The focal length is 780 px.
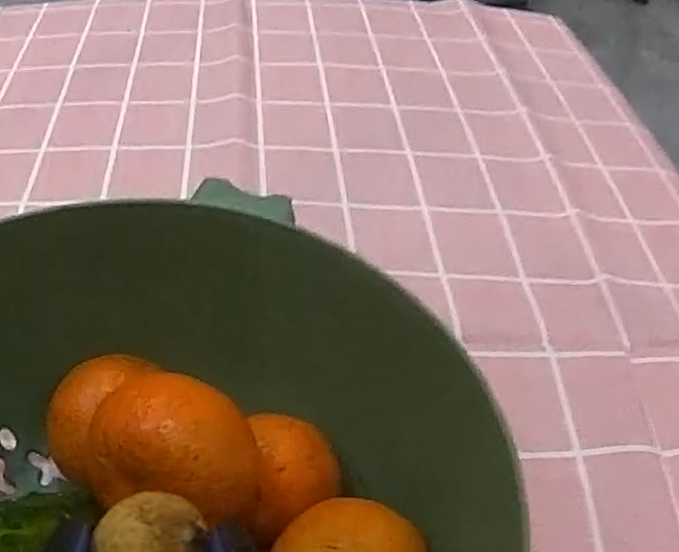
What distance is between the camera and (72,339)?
0.785 feet

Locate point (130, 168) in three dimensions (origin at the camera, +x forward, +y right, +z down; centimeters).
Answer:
(37.5, -10.2, -5.4)

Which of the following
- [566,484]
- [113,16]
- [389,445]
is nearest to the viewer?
[389,445]

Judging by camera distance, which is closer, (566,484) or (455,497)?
(455,497)

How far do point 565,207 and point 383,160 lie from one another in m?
0.096

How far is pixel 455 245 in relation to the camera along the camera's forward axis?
0.355 metres

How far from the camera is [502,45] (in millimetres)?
516

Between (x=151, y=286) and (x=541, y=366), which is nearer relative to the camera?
(x=151, y=286)

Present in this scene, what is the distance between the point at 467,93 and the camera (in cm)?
46.1

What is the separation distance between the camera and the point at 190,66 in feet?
1.500

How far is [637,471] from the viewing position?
273mm

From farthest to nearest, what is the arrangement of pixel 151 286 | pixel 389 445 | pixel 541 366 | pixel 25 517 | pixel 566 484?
pixel 541 366, pixel 566 484, pixel 151 286, pixel 389 445, pixel 25 517

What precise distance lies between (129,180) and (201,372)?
0.510 feet

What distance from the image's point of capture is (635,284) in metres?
0.349

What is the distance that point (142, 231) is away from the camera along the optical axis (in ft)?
0.754

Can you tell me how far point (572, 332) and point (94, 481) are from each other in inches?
8.28

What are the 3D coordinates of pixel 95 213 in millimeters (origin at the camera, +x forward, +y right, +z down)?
(225, -72, -19)

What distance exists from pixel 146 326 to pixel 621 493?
0.179 m

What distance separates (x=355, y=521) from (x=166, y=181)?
0.225m

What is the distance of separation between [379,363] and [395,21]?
14.58 inches

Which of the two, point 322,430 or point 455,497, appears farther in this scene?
point 322,430

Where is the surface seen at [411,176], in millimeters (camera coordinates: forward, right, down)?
(389, 37, -49)

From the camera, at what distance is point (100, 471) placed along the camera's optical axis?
0.615ft
